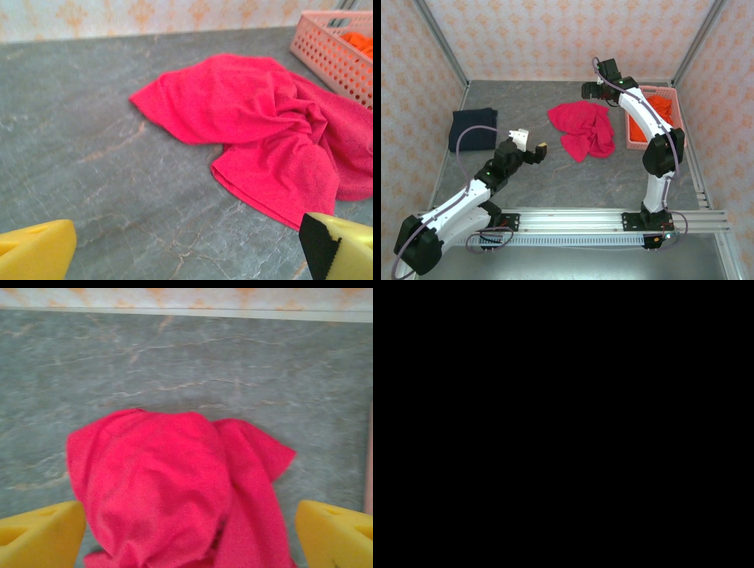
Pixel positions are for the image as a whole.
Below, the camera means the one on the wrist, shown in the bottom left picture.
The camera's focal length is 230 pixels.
Would lining up on the shirt at pixel (176, 486) mean heading right?

Nope.

